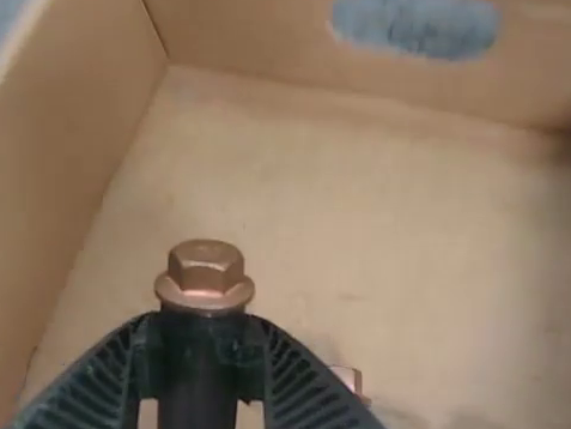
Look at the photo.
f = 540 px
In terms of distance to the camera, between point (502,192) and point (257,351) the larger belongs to point (502,192).
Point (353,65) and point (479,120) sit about 5.1 cm from each other.
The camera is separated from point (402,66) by 18.9 cm.
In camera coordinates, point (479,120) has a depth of 20.3 cm.
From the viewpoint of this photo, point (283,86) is 21.6 cm away.
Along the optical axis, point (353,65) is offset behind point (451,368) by 2.9 cm.
